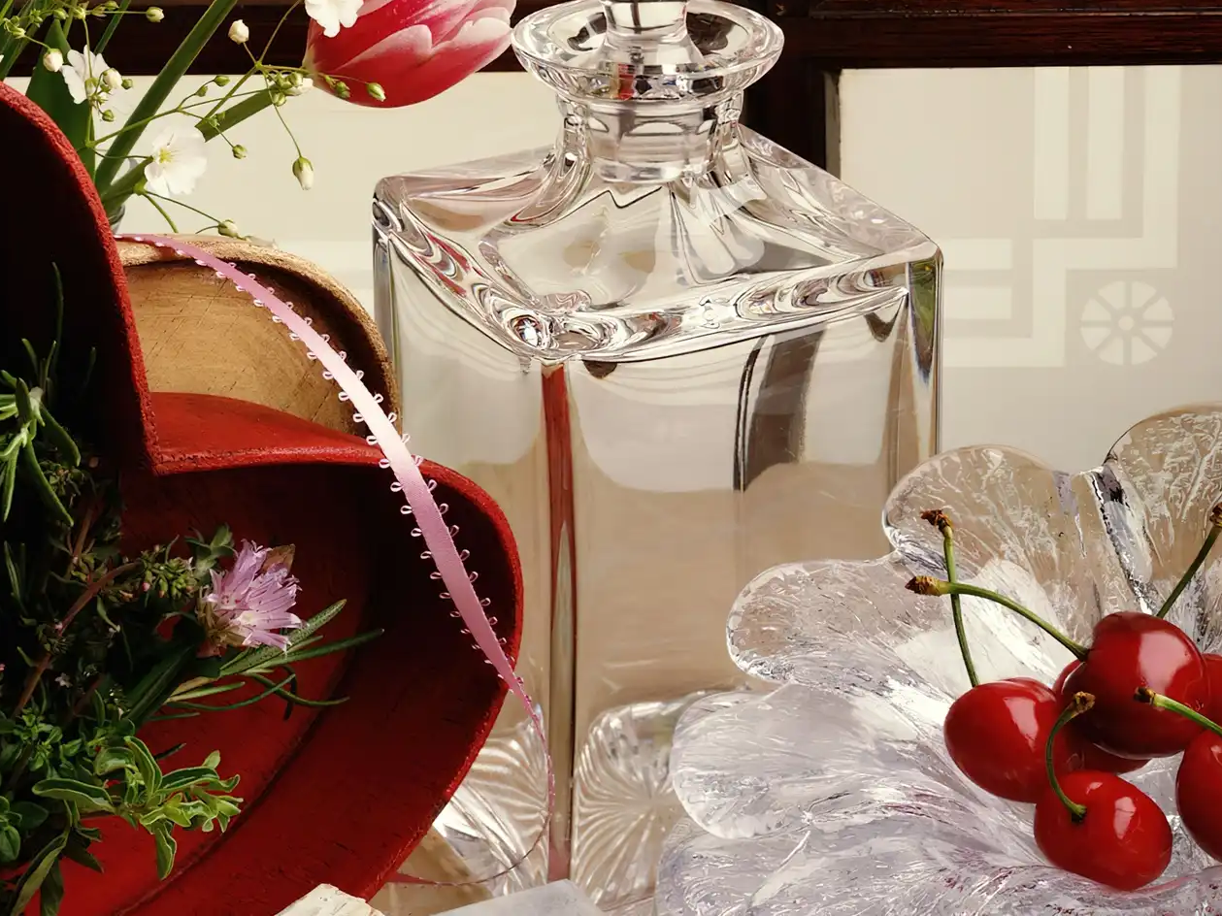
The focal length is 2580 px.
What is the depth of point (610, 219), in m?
0.514
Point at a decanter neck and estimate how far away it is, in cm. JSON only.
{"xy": [647, 80], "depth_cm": 51.1}
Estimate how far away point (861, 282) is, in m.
0.513
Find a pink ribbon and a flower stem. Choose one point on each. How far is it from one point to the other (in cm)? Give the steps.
Pink ribbon: at (400, 482), depth ≈ 47.9 cm
Flower stem: at (185, 55), depth ≈ 52.5 cm
Gap in the image plane ≈ 9.3 cm
Depth gap = 52.5 - 47.9 = 4.6 cm
Distance = √(gap in the image plane² + depth gap²) = √(9.3² + 4.6²) = 10.4 cm
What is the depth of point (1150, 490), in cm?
51.5
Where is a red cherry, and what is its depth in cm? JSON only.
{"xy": [1007, 736], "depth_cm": 45.3}
